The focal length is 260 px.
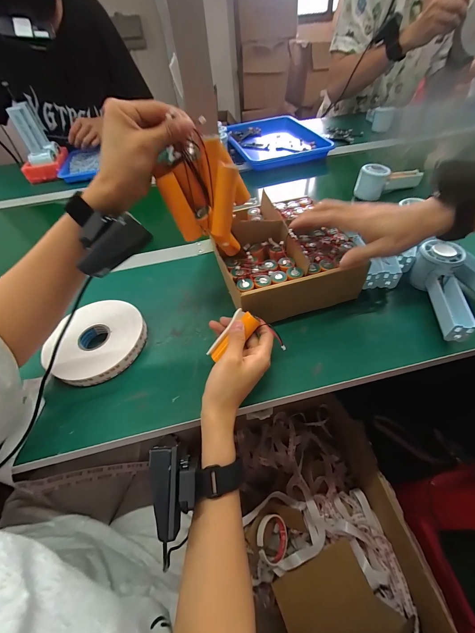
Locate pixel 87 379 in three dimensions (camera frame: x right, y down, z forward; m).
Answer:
(-0.183, 0.077, 0.334)

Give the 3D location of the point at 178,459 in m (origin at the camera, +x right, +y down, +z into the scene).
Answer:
(-0.054, 0.134, 0.251)

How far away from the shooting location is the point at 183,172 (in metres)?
0.287

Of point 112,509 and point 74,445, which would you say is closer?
point 74,445

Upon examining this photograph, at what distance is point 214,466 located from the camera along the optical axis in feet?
0.828

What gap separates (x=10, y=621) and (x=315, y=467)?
27.25 inches

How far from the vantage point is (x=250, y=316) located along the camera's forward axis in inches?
12.25

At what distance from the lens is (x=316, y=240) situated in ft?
1.235

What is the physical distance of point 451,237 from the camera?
310 mm

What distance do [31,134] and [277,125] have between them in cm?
72.6

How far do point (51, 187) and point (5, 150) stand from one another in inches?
12.88

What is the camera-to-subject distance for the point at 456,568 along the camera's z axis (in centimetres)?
76.2

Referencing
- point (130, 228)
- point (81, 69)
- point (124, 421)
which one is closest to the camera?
point (130, 228)

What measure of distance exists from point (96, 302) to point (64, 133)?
33.85 inches

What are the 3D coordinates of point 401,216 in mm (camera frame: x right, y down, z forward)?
(190, -115, 294)

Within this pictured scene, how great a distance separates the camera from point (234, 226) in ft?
1.200

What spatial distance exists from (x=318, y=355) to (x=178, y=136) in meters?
0.293

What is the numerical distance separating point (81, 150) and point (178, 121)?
29.66 inches

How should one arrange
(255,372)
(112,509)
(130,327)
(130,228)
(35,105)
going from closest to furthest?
(130,228)
(255,372)
(130,327)
(112,509)
(35,105)

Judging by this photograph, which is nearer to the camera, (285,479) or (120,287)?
(120,287)

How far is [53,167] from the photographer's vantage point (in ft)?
2.427

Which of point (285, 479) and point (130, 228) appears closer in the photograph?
point (130, 228)

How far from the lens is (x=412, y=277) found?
0.395 m
